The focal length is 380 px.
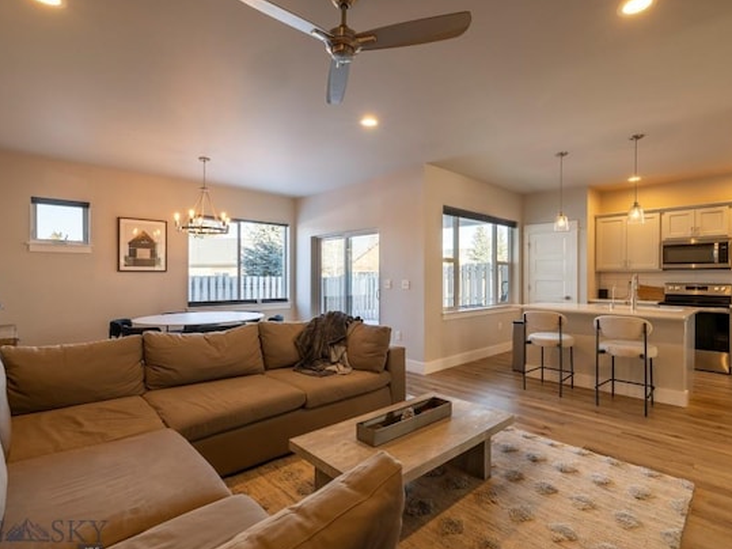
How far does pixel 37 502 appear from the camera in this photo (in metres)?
1.39

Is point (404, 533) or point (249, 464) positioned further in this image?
point (249, 464)

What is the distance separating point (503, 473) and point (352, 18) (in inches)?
113

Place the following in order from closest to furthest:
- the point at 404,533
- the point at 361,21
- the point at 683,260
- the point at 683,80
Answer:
the point at 404,533 < the point at 361,21 < the point at 683,80 < the point at 683,260

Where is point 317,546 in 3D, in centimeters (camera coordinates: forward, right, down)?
(60, -8, 43)

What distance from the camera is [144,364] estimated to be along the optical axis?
270 centimetres

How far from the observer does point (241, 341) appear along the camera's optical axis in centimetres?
307

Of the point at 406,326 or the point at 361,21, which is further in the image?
the point at 406,326

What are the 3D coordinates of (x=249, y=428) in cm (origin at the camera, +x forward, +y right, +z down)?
(247, -74, 99)

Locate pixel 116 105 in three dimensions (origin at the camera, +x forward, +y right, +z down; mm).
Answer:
(3282, -2082, -1410)

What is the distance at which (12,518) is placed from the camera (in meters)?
1.29

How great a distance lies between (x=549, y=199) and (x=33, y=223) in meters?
7.29

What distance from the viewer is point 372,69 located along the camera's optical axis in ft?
8.73

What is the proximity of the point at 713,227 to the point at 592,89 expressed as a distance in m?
3.87

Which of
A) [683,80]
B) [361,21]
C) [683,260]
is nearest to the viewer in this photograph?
[361,21]

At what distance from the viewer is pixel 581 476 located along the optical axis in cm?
234

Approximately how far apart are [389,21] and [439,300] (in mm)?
3447

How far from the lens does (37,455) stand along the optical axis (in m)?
1.79

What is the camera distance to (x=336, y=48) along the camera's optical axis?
6.09 ft

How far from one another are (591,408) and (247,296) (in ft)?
17.2

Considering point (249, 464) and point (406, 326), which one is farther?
point (406, 326)

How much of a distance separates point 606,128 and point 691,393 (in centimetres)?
288

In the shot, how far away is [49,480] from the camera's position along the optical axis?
5.04 ft
